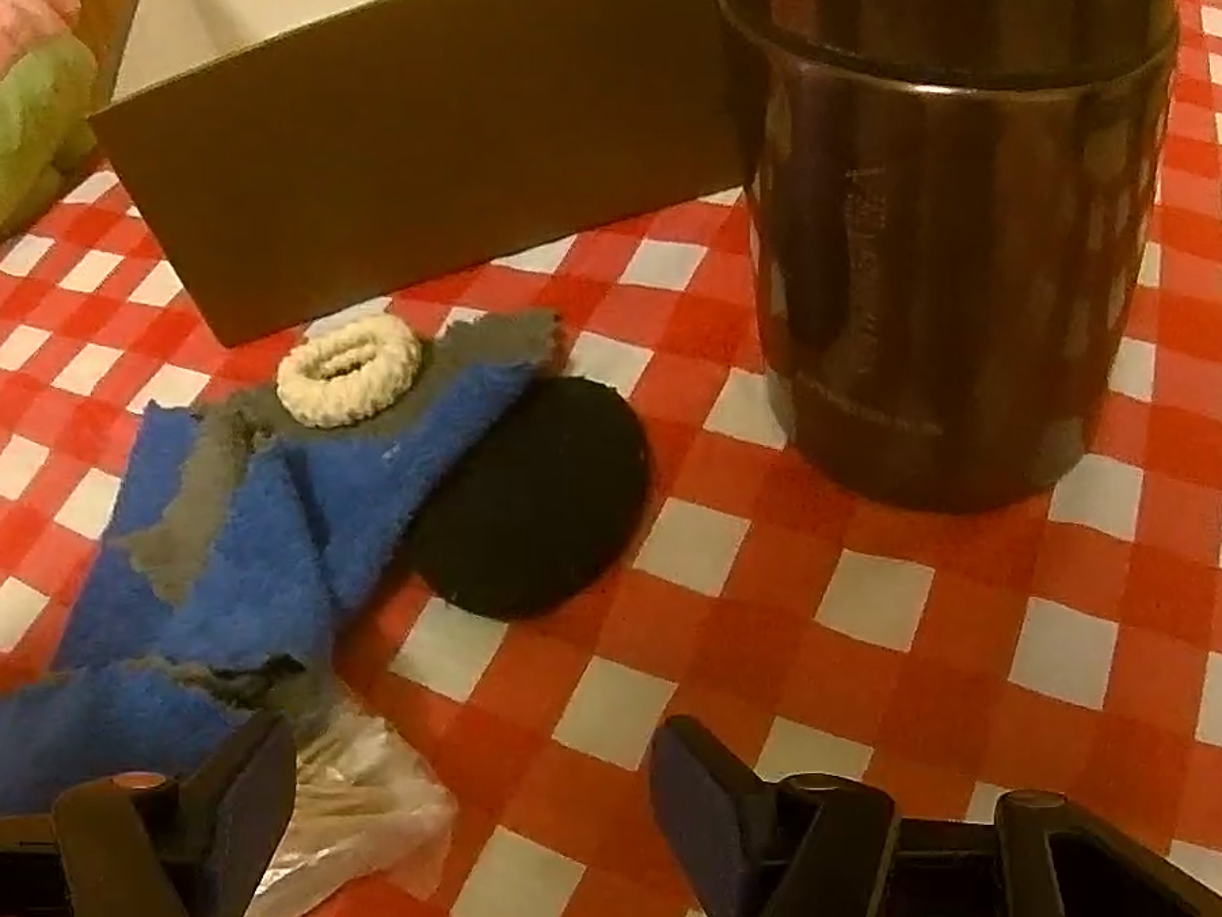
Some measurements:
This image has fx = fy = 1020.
Q1. Going by the image alone, is the cream scrunchie on the right or the left of the tall dark flask?
A1. left

Q2. Is the cream scrunchie too wide relative to a 40 millimeters gripper opening? True or false?
A2. true

Q3. Horizontally in the photo, is the path from the tall dark flask to the brown box at (418, 166) to the right or to the left?
A3. left

